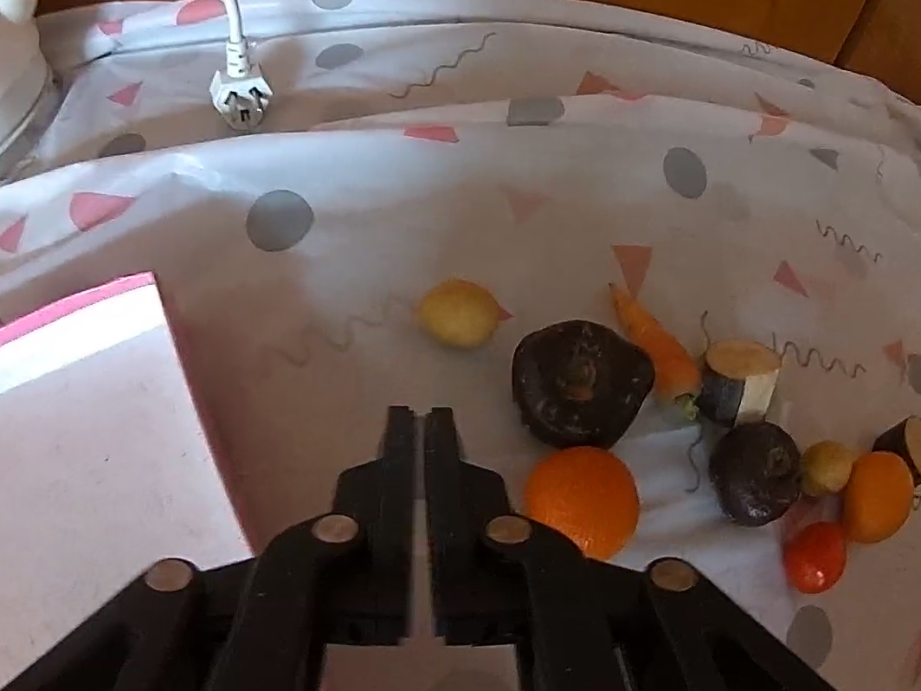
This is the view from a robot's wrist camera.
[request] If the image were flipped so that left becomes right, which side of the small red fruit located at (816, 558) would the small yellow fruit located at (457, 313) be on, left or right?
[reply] right
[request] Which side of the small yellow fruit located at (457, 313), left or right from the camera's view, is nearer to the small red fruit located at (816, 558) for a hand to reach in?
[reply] right
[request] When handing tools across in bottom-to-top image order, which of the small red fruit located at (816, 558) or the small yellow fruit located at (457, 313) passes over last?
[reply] the small yellow fruit
